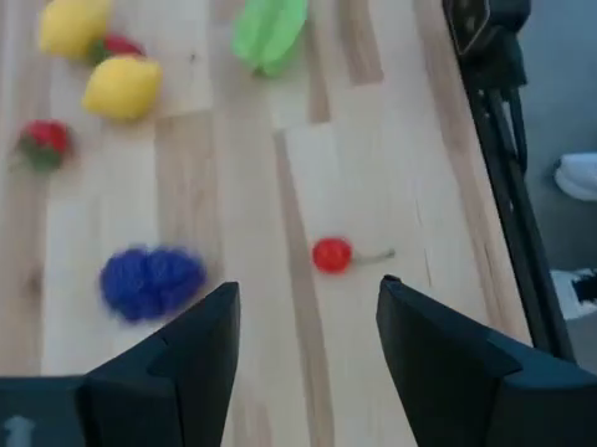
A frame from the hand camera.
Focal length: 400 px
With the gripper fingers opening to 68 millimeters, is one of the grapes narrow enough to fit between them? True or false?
True.

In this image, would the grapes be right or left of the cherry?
left

